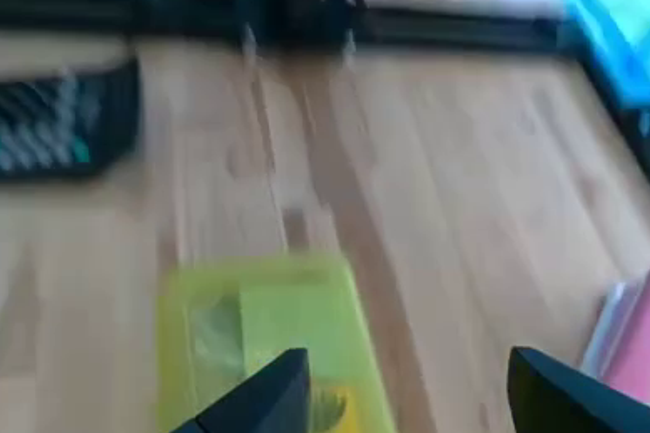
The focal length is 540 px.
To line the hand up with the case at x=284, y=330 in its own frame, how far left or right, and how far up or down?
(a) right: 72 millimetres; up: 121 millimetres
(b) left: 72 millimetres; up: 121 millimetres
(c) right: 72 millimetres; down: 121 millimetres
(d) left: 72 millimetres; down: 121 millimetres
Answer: d
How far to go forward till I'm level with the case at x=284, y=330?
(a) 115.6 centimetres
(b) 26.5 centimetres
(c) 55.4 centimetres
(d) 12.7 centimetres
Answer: b
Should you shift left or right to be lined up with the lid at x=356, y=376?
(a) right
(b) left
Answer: b
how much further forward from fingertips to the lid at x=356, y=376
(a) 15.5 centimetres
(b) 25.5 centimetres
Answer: b
